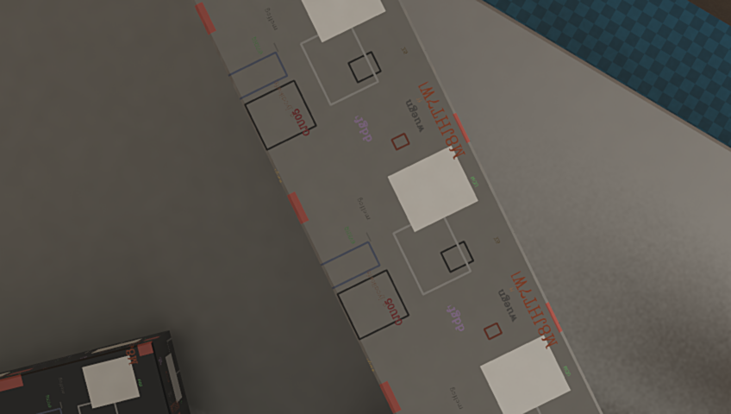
what is distance of the surface at column 94, row 361 to the camera
Use m. Round it. Answer in a sentence. The surface at column 94, row 361 lies at roughly 0.65 m from the camera.
is the surface at column 121, row 391 further away than 2 m from cam
Write 1 for yes and 0 for no. 0
The surface at column 176, row 379: less than 2 m from camera? Write 1 for yes and 0 for no. 1
Which sits closer to the camera, the surface at column 52, row 184 or the surface at column 318, row 216, in this frame? Answer in a sentence. Comparing the surface at column 52, row 184 and the surface at column 318, row 216, the smaller distance from the camera belongs to the surface at column 318, row 216.
How far is the surface at column 87, row 381 from where the picture was taken (m)? Round it. Answer in a sentence. The distance between the lens and the surface at column 87, row 381 is 0.65 m.
What is the direct line distance between the surface at column 121, row 391 and the surface at column 52, row 184 (m)? Round it. Reply in plain English. Straight-line distance, the surface at column 121, row 391 to the surface at column 52, row 184: 0.12 m.
